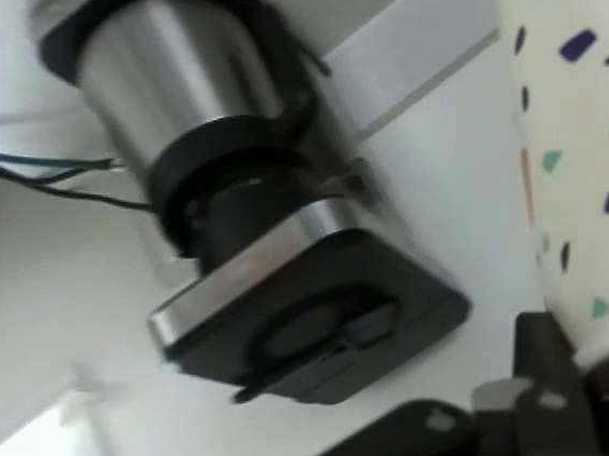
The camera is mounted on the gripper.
Is the spot at pixel <402, 85> in excess of 600 mm from the lens?
a: No
b: Yes
Answer:
b
Is the spot at pixel <330, 287> in excess of 240 mm from the lens?
a: Yes
b: No
Answer:
a
Is the spot at pixel <278, 391> in excess of 1100 mm from the lens?
a: No
b: Yes
Answer:
a
Is the spot at pixel <18, 102> in excess of 1000 mm from the lens?
a: No
b: Yes
Answer:
a
